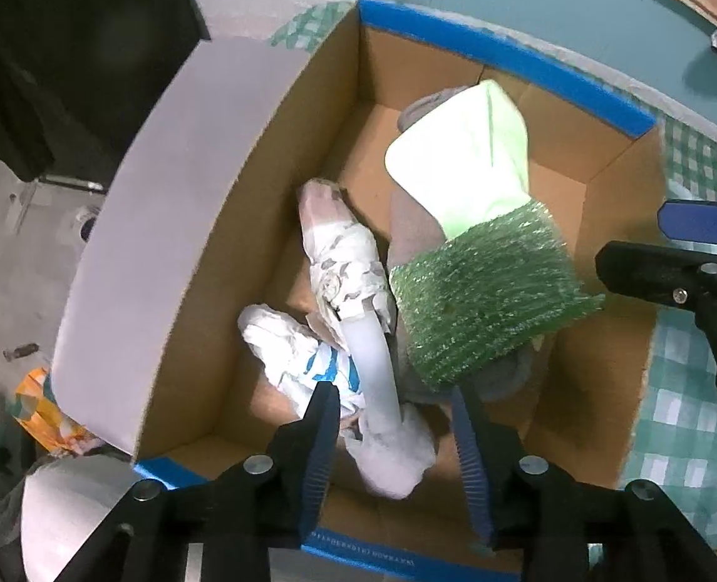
Prompt: Figure out whether the spot at (466, 88) or the spot at (334, 148) is nearer the camera.
Response: the spot at (466, 88)

Prompt: Along the viewing direction, how far away is the spot at (539, 398)?
Response: approximately 253 mm

Prompt: Which one is deeper in the image, the spot at (518, 107) or the spot at (699, 275)?
Response: the spot at (518, 107)

